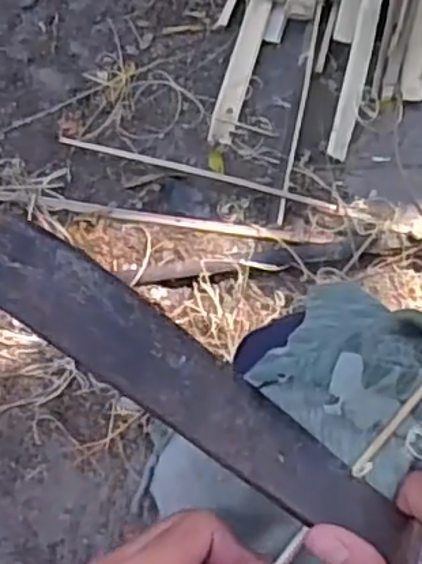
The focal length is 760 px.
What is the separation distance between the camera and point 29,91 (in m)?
1.022

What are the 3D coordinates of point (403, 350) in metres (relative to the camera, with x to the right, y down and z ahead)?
(0.091, 0.032, 0.368)

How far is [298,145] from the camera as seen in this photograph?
990mm

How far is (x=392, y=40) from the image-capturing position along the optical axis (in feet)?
3.360

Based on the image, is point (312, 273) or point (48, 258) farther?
point (312, 273)

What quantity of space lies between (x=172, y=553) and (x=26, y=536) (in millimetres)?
566

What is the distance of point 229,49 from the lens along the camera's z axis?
104.2 cm

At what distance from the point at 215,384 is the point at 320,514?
0.072m

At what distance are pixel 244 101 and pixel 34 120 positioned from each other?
0.283 metres

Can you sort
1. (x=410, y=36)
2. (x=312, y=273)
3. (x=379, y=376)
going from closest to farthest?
(x=379, y=376) < (x=312, y=273) < (x=410, y=36)

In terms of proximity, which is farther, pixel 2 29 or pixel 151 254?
pixel 2 29

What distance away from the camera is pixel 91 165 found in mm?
980

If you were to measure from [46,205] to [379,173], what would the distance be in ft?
1.391

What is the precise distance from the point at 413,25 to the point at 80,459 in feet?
2.319

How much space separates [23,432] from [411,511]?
1.960 ft

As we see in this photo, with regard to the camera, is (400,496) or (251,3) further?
(251,3)

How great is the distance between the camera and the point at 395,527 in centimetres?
35.4

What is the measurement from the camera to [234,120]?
1.008 metres

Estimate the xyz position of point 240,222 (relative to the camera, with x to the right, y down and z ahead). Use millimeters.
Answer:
(36, -75, 952)

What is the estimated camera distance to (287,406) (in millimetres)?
365

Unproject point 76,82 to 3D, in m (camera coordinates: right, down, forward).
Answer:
(-0.186, -0.277, 1.037)

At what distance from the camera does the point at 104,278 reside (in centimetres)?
36.5

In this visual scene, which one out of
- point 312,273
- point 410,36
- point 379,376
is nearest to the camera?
point 379,376
